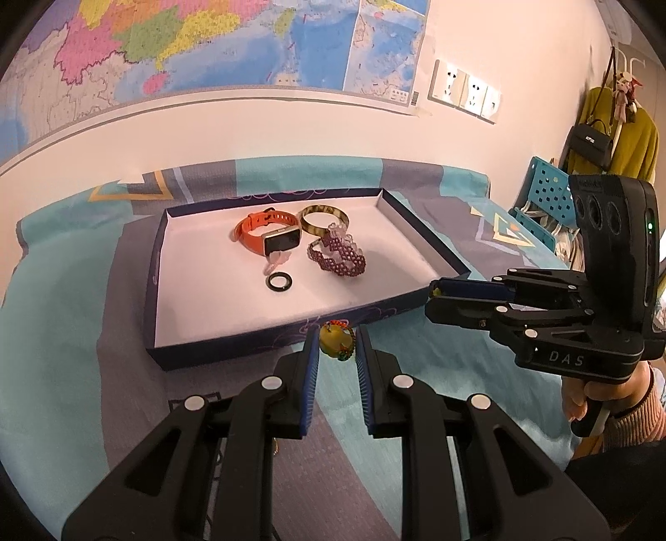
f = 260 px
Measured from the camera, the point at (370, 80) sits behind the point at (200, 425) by 10.8 in.
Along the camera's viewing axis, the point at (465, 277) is 9.5 in out.
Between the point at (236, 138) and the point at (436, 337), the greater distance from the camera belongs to the point at (236, 138).
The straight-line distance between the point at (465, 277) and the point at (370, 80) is 13.2 in.
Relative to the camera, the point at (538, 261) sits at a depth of 14.0 in.
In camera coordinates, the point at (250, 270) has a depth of 9.3 in.
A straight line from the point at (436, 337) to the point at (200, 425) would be 8.2 in long.
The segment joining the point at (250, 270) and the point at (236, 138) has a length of 8.5 in.
